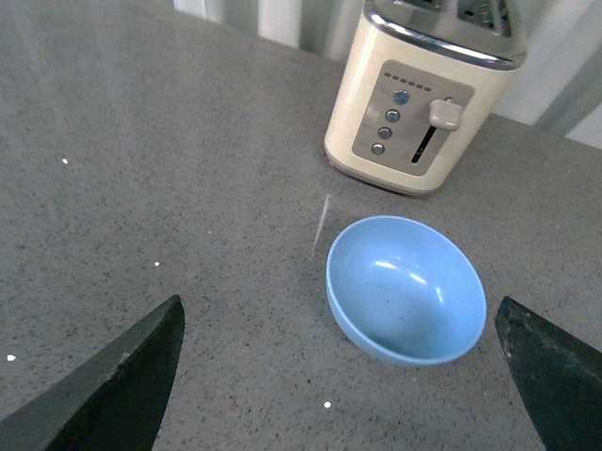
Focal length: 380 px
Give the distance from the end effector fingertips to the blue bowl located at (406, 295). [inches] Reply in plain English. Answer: Around 10.7 in to the blue bowl.
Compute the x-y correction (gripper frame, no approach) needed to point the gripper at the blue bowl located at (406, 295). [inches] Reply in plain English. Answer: Move the gripper 3.6 in to the right and 6.3 in down.
